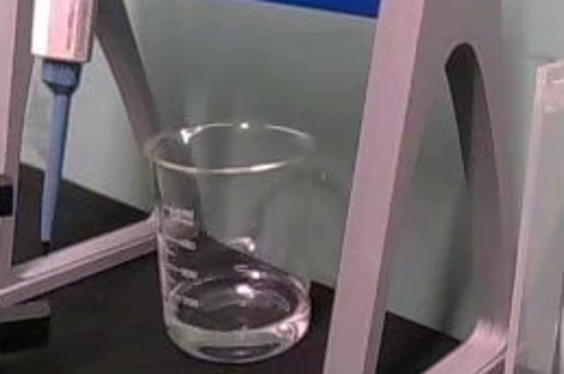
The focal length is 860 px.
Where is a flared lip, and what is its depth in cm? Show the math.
Pixel: (299, 142)
Edges: (144, 148), (314, 148)
Apparent size = 314 - 144 = 170 px
True size ≈ 9.2 cm
Distance from the camera = focal length · true size / apparent size = 860 · 9.2 / 170 = 46.5 cm
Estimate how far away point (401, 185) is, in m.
0.347
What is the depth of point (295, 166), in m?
0.444
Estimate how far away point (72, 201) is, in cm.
69.0
